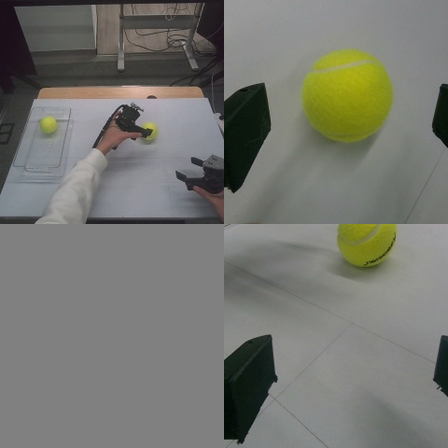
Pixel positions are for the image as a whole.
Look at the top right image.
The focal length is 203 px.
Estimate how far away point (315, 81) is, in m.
0.13
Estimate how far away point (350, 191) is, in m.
0.16
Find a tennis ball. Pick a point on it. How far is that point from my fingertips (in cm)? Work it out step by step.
Where the fingertips would meet: at (347, 103), depth: about 10.8 cm
Tennis ball: at (347, 95), depth: about 12.1 cm
Ahead = object depth - fingertip depth = 12.1 - 10.8 = 1.3 cm
Right of the fingertips: about 0.1 cm
Down from the fingertips: about -0.5 cm
Distance = sqrt(ahead^2 + right^2 + down^2) = sqrt(1.3^2 + 0.1^2 + (-0.5)^2) = 1.4 cm
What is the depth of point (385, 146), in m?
0.18
